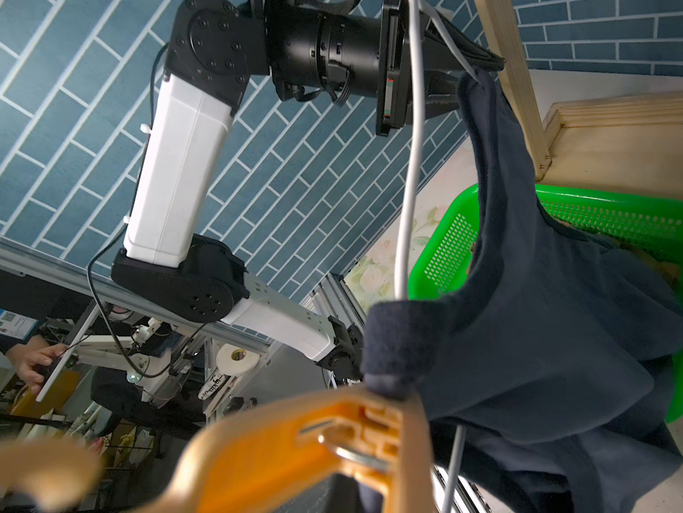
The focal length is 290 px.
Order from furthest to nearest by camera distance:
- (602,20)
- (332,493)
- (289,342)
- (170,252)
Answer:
(602,20) > (289,342) > (170,252) > (332,493)

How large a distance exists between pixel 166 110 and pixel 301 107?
0.415 m

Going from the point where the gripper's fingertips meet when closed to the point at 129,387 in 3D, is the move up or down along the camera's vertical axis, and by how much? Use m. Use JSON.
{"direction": "down", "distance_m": 0.454}

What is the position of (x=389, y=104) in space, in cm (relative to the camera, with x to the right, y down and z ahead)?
(4.4, -12.7, 25.9)

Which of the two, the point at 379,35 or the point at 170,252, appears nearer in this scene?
the point at 379,35

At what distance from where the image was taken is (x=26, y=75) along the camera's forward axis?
0.475 m

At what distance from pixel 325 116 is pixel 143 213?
18.29 inches

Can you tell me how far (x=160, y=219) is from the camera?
30.5cm

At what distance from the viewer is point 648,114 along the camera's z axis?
451mm

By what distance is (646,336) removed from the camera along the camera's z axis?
0.268 metres

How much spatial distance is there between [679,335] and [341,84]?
16.08 inches

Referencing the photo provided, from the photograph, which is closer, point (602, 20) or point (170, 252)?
point (170, 252)

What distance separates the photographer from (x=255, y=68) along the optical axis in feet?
0.840

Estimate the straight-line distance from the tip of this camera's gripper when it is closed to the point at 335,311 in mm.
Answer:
671

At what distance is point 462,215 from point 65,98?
0.686 meters

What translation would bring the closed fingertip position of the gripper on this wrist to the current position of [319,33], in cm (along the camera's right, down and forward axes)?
(-2.6, -22.8, 15.7)

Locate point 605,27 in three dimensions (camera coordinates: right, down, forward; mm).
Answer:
(511, -414, 529)

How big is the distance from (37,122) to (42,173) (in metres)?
0.077

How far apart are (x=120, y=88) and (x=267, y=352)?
0.646m

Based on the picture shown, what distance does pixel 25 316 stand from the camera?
0.701 m

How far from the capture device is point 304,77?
0.272 meters

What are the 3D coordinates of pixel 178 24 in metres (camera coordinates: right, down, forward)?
(-0.122, -0.164, 0.236)

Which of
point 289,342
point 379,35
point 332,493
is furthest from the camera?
point 289,342

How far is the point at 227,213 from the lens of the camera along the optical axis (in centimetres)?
67.8

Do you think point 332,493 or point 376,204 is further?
point 376,204

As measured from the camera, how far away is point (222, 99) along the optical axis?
0.870ft

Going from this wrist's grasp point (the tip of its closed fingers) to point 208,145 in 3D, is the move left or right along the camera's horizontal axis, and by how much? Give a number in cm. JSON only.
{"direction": "left", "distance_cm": 13.0}
